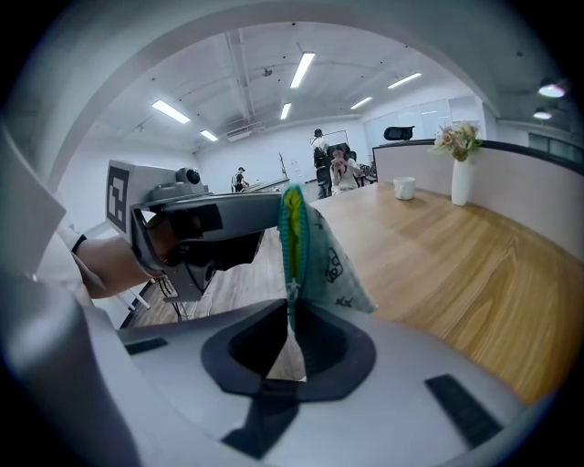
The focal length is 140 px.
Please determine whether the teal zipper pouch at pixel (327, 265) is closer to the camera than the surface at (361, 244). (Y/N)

Y

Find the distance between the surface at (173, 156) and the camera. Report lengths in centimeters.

349.7 cm

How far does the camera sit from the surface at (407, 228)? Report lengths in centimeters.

34.2 cm

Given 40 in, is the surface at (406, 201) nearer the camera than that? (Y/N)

Y

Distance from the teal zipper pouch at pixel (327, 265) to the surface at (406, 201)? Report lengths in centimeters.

63.4 cm

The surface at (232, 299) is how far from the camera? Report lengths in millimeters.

1294 mm

